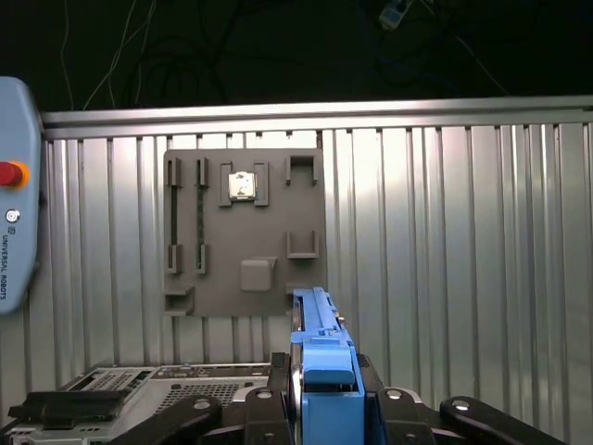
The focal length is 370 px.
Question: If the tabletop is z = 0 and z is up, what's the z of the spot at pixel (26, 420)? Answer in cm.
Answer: About 15.2 cm.

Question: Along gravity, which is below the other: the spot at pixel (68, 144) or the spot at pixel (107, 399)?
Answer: The spot at pixel (68, 144).

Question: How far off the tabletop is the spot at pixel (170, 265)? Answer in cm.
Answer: About 2.9 cm.

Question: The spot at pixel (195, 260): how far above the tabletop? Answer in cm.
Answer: About 2.4 cm.

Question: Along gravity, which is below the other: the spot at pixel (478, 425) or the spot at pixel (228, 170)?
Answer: The spot at pixel (228, 170).

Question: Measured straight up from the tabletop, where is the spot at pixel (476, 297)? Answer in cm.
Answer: About 0.0 cm.

